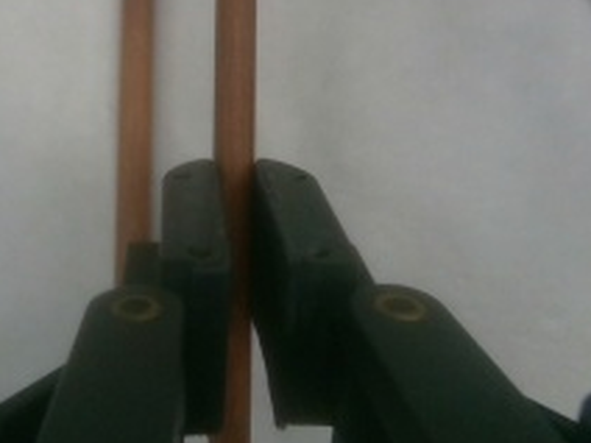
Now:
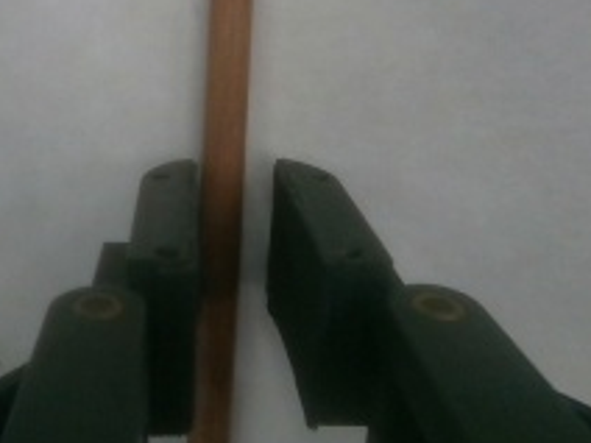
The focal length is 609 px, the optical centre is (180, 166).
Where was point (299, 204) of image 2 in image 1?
on the gripper
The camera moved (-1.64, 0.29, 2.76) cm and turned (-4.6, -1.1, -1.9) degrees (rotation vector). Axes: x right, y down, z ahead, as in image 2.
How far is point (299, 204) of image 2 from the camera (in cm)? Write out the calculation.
In image 1: it moves with the camera, so can't triangulate
Estimated depth: about 8.2 cm
